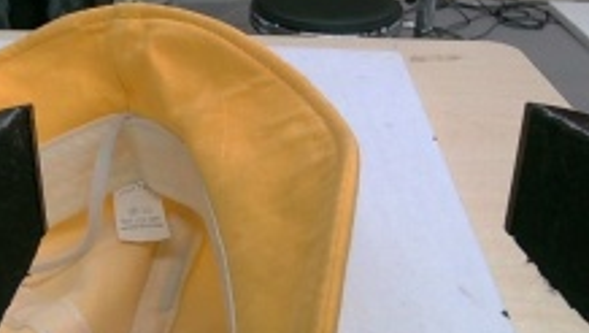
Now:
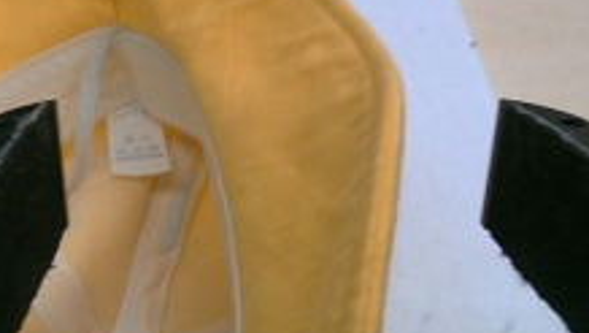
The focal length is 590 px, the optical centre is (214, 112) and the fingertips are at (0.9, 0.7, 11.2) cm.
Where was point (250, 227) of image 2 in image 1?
[243, 263]
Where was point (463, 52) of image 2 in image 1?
[425, 145]
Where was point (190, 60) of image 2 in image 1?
[192, 138]
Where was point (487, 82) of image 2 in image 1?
[447, 171]
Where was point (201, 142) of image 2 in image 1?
[197, 210]
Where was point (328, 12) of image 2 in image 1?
[303, 98]
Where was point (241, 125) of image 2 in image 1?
[235, 187]
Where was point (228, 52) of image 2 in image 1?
[223, 131]
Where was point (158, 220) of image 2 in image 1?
[157, 283]
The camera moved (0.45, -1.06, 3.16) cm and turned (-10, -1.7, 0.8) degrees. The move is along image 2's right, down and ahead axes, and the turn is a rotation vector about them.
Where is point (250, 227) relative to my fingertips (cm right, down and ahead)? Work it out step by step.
Same point in image 1: (243, 263)
Lens distortion: small
Corrected for the turn = (243, 263) rotated by (10, 1.7, -0.8) degrees = (261, 157)
Parallax in y = 157 - 227 = -70 px
Pixels from centre = 157 - 112 = 45 px
Depth = (focal length * move down - pixels from centre * move ahead) / parallax = (590 * (-1.06) - 45 * 3.16) / (-70) = (-625.4 - 142.2) / (-70) = -767.6 / (-70) = 11.0 cm
Right of the camera = (x - centre x) * depth / focal length = (250 - 214) * 11.0 / 590 = 0.7 cm
Down from the camera = (y - centre y) * depth / focal length = (227 - 112) * 11.0 / 590 = 2.1 cm
From the fingertips = (right, down, depth) - fingertips = (0.7, 2.1, 11.0) - (0.9, 0.7, 11.2) = (-0.2, 1.4, -0.2) cm
Between the fingers? maybe
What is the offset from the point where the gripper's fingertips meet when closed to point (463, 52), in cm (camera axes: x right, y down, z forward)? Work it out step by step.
Same point in image 1: (425, 145)
Lens distortion: small
Corrected for the turn = (425, 145) rotated by (10, 1.7, -0.8) degrees = (446, 38)
Parallax in x = 446 - 463 = -17 px
Pixels from centre = 446 - 214 = 232 px
Depth = (focal length * move right - pixels from centre * move ahead) / parallax = (590 * 0.45 - 232 * 3.16) / (-17) = (265.5 - 733.12) / (-17) = -467.62 / (-17) = 27.5 cm
Right of the camera = (x - centre x) * depth / focal length = (463 - 214) * 27.5 / 590 = 11.6 cm
Down from the camera = (y - centre y) * depth / focal length = (52 - 112) * 27.5 / 590 = -2.8 cm
From the fingertips = (right, down, depth) - fingertips = (11.6, -2.8, 27.5) - (0.9, 0.7, 11.2) = (10.7, -3.5, 16.3) cm
Between the fingers? no
